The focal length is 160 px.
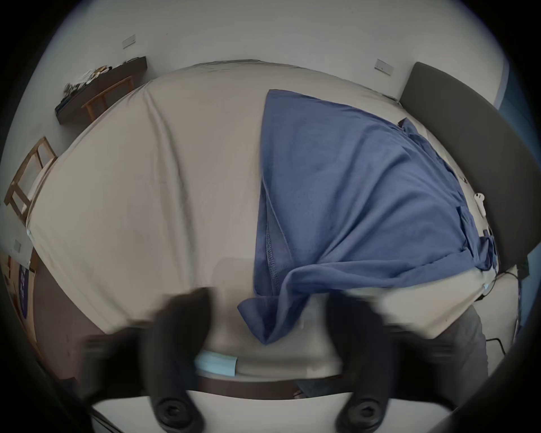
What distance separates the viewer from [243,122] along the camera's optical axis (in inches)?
10.48

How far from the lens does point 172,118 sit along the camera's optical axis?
272 mm

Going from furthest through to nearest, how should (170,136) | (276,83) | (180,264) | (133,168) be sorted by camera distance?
1. (276,83)
2. (170,136)
3. (133,168)
4. (180,264)

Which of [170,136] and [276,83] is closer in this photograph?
[170,136]

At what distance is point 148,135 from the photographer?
0.24m

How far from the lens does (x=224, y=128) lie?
0.25m

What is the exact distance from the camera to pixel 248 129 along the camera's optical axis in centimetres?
25.3

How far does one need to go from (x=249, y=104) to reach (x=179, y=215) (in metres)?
0.31

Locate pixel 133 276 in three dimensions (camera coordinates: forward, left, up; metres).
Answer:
(0.144, 0.172, -0.075)

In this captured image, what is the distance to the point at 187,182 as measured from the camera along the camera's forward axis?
0.636 feet

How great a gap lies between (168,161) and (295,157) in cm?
20.0

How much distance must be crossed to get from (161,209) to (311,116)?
1.123 feet

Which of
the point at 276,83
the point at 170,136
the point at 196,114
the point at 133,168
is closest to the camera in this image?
the point at 133,168

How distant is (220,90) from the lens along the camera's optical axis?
380mm

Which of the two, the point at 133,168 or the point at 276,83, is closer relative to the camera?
the point at 133,168

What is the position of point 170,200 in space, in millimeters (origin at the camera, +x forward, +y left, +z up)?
(183, 131, 22)

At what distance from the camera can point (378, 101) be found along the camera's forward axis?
0.60 m

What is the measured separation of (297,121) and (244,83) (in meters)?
0.34

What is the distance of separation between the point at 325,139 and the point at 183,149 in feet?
0.81

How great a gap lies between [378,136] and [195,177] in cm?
40.7

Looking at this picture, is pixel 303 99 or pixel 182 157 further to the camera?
pixel 303 99

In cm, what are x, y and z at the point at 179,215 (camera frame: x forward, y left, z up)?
(17.5, 11.1, 0.2)

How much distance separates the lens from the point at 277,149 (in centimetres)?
23.2
